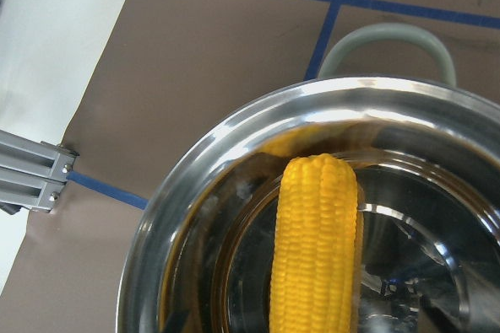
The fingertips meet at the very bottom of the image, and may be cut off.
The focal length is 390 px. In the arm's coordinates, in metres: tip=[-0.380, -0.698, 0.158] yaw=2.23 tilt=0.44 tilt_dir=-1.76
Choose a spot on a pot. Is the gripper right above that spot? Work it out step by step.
Pot: pixel (444, 162)
Spot straight below the gripper: (325, 307)
Offset right in the picture ≈ 0.068 m
Offset up in the picture ≈ 0.079 m
Picture right, in the arm's axes = (cos(yaw), sin(yaw)) = (cos(2.23), sin(2.23)) = (-0.612, 0.790)
Picture up, in the arm's axes = (-sin(yaw), cos(yaw)) = (-0.790, -0.612)
Move = offset right × picture right + offset up × picture up = 0.068 × (-0.612, 0.790) + 0.079 × (-0.790, -0.612) = (-0.104, 0.005) m
New position = tip + move = (-0.380, -0.698) + (-0.104, 0.005) = (-0.484, -0.693) m
Distance to move = √((-0.104)² + 0.005²) = 0.104 m
Lined up (within 0.02 m)? 0.104 ≥ 0.02, so no
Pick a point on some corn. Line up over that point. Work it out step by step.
Corn: pixel (317, 208)
Spot straight below the gripper: (325, 307)
Offset right in the picture ≈ -0.004 m
Offset up in the picture ≈ 0.055 m
Picture right, in the arm's axes = (cos(yaw), sin(yaw)) = (cos(2.23), sin(2.23)) = (-0.612, 0.790)
Picture up, in the arm's axes = (-sin(yaw), cos(yaw)) = (-0.790, -0.612)
Move = offset right × picture right + offset up × picture up = -0.004 × (-0.612, 0.790) + 0.055 × (-0.790, -0.612) = (-0.041, -0.037) m
New position = tip + move = (-0.380, -0.698) + (-0.041, -0.037) = (-0.421, -0.735) m
Distance to move = √((-0.041)² + (-0.037)²) = 0.055 m
Lined up before moving (within 0.02 m)? 0.055 ≥ 0.02, so no
